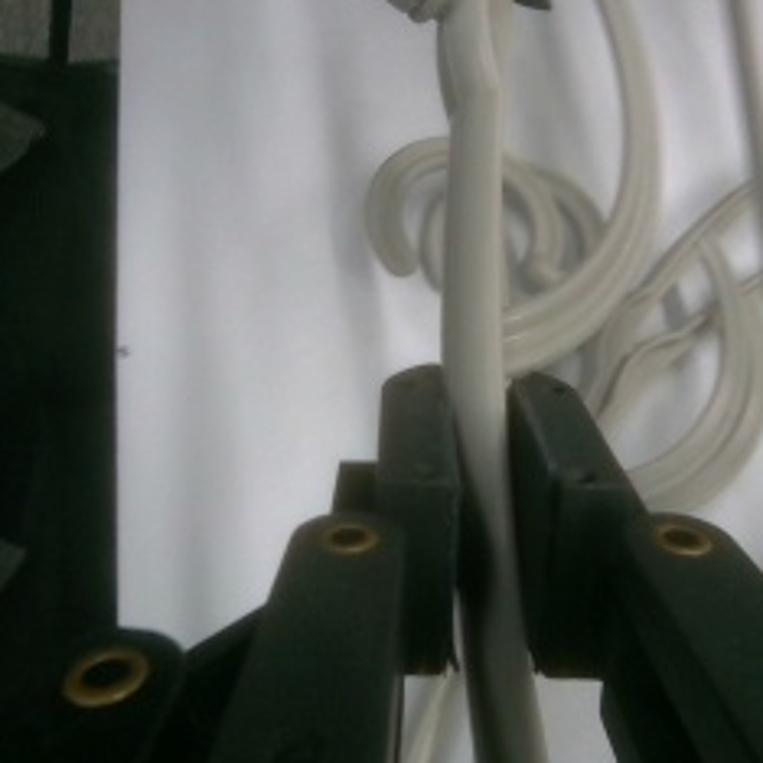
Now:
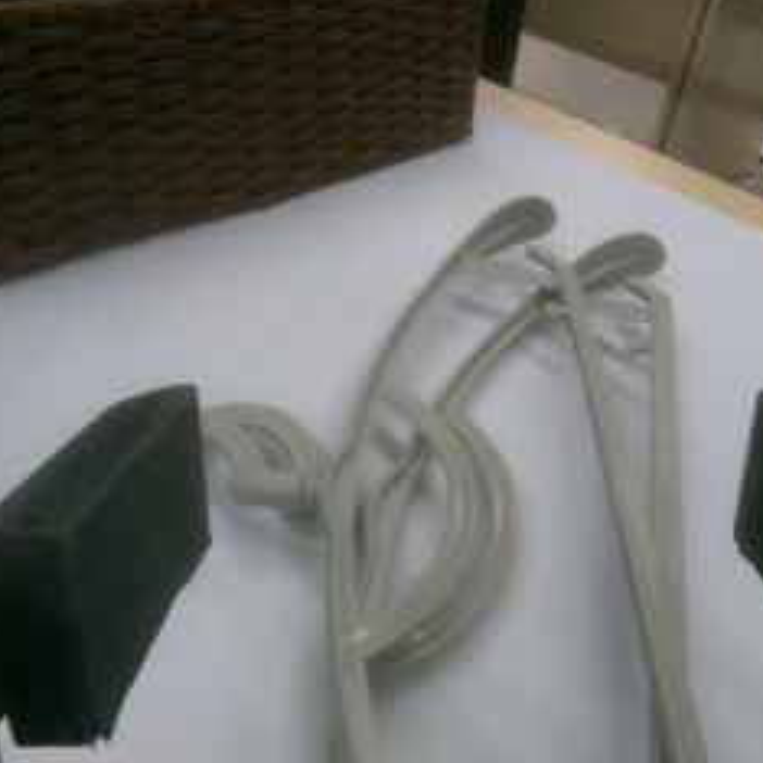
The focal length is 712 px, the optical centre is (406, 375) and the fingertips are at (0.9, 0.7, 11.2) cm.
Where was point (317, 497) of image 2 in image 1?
[602, 327]
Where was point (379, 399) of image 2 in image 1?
[698, 255]
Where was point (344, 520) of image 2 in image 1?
[609, 364]
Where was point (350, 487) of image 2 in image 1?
[627, 336]
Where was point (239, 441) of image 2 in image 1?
[548, 221]
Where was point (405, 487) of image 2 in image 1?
[669, 357]
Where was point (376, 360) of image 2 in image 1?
[719, 209]
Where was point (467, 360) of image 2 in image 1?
out of view
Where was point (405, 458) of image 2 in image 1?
[685, 329]
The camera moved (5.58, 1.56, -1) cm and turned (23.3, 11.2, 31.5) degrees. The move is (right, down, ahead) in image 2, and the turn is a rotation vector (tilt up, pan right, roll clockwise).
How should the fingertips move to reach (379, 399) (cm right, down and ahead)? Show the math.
Same point in image 1: (698, 255)
Lens distortion: small
Without the rotation = (698, 255) rotated by (-23.3, -11.2, -31.5) degrees = (525, 443)
Disparity in x = 525 − 379 = 146 px
Pixels from centre = 525 − 406 = 119 px
Depth = (focal length × move right − pixels from centre × move ahead) ÷ disparity = (712 × 5.58 − 119 × (-1)) ÷ 146 = (3972.96 − (-119)) ÷ 146 = 4091.96 ÷ 146 = 28.0 cm
Right of the camera = (x − centre x) × depth ÷ focal length = (379 − 406) × 28.0 ÷ 712 = -1.1 cm
Down from the camera = (y − centre y) × depth ÷ focal length = (399 − 375) × 28.0 ÷ 712 = 0.9 cm
Offset = (right, down, depth) − fingertips = (-1.1, 0.9, 28.0) − (0.9, 0.7, 11.2) = (-2.0, 0.2, 16.8) cm
Between the fingers? no
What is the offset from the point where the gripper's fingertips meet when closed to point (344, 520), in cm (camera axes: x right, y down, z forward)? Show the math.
Same point in image 1: (609, 364)
Lens distortion: small
Without the rotation = (609, 364) rotated by (-23.3, -11.2, -31.5) degrees = (520, 576)
Disparity in x = 520 − 344 = 176 px
Pixels from centre = 520 − 406 = 114 px
Depth = (focal length × move right − pixels from centre × move ahead) ÷ disparity = (712 × 5.58 − 114 × (-1)) ÷ 176 = (3972.96 − (-114)) ÷ 176 = 4086.96 ÷ 176 = 23.2 cm
Right of the camera = (x − centre x) × depth ÷ focal length = (344 − 406) × 23.2 ÷ 712 = -2.0 cm
Down from the camera = (y − centre y) × depth ÷ focal length = (520 − 375) × 23.2 ÷ 712 = 4.7 cm
Offset = (right, down, depth) − fingertips = (-2.0, 4.7, 23.2) − (0.9, 0.7, 11.2) = (-2.9, 4.0, 12.0) cm
Between the fingers? no
